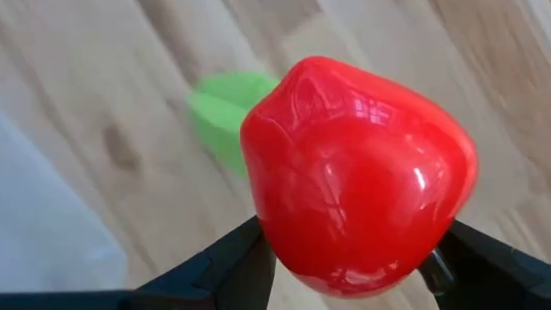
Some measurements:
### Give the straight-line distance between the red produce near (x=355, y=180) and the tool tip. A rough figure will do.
4 cm

